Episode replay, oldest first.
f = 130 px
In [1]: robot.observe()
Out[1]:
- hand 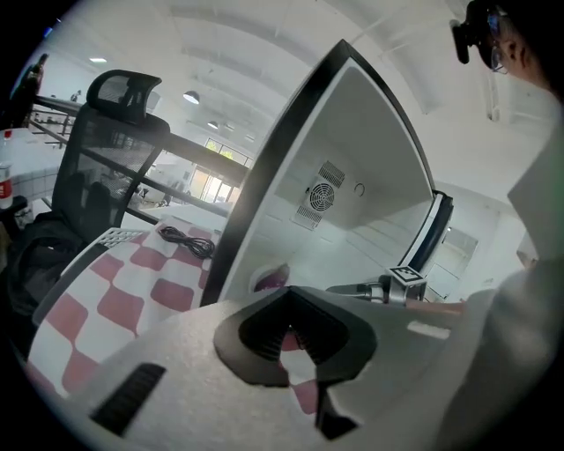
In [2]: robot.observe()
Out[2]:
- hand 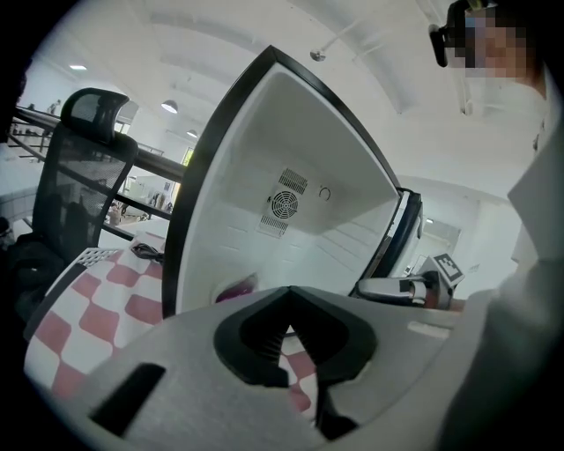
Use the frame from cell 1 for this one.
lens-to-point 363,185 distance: 0.418 m
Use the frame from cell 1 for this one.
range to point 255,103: 2.784 m
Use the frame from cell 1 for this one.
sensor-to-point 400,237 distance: 0.304 m
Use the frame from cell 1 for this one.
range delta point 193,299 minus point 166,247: -0.072 m
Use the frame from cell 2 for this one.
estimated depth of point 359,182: 0.320 m
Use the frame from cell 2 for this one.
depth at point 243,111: 0.113 m
